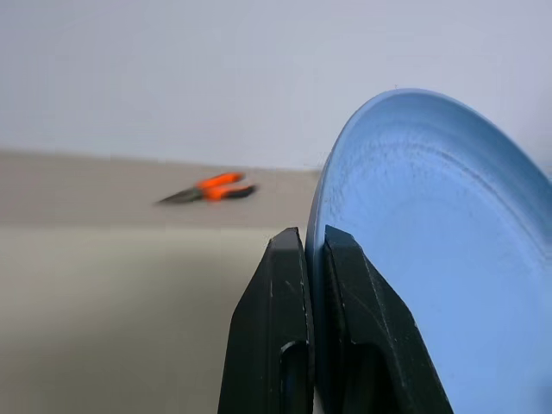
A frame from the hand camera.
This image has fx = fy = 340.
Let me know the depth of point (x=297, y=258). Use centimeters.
~7.6 centimeters
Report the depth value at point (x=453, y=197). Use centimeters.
~17.3 centimeters
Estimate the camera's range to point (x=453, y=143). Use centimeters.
~17.6 centimeters
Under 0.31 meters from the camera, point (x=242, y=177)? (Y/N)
N
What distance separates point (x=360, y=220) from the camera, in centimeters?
~13.2 centimeters
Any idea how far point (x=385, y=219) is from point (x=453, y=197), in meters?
~0.055 meters
